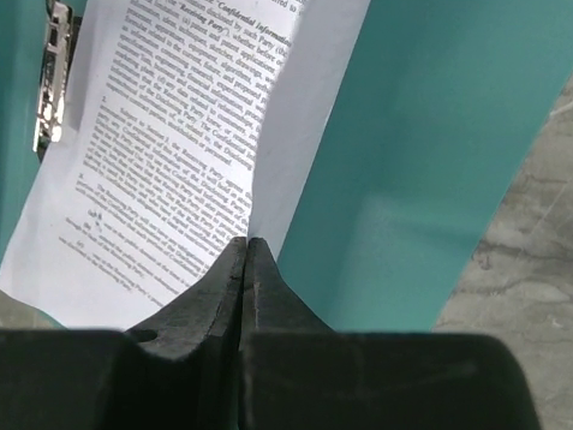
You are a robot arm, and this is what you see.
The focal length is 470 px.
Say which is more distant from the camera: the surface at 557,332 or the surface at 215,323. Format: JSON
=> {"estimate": "surface at 557,332"}
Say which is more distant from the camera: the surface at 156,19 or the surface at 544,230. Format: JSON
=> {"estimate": "surface at 156,19"}
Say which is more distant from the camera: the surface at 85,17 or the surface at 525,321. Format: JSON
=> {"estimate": "surface at 85,17"}
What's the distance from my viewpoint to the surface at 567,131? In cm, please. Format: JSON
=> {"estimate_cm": 16.5}
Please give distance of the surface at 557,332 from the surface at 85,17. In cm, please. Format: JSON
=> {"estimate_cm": 25.8}
